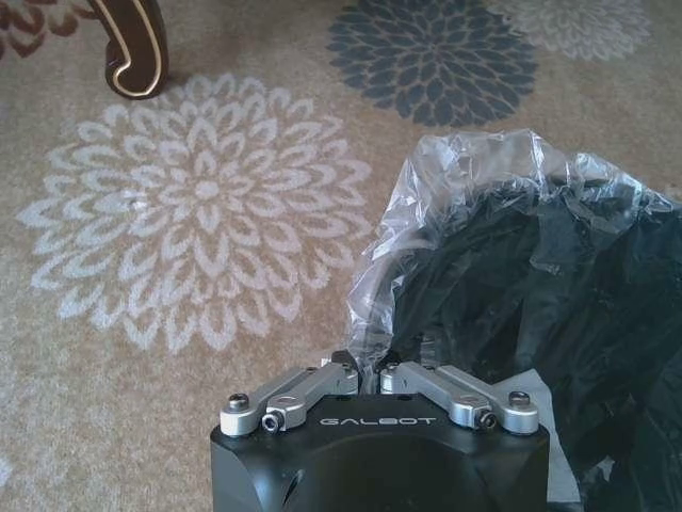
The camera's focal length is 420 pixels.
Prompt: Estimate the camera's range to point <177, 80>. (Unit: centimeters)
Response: 65.0

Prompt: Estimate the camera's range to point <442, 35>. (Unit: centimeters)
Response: 75.6

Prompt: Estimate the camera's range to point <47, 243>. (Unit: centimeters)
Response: 50.9

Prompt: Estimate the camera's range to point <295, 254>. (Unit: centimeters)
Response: 53.2

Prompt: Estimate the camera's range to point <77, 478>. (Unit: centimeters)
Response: 40.3

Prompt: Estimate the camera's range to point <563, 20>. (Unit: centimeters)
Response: 80.8

